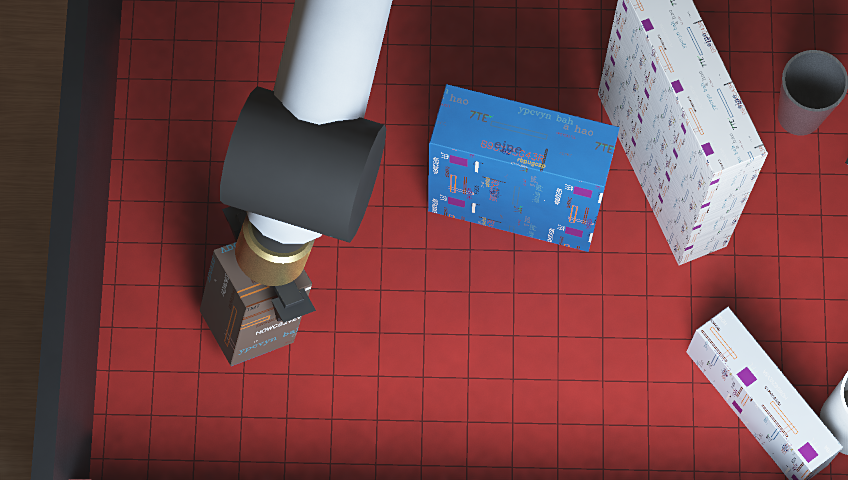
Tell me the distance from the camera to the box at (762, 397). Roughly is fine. 2.1 m
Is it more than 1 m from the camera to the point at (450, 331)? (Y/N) Y
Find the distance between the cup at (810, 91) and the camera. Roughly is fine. 2.3 m
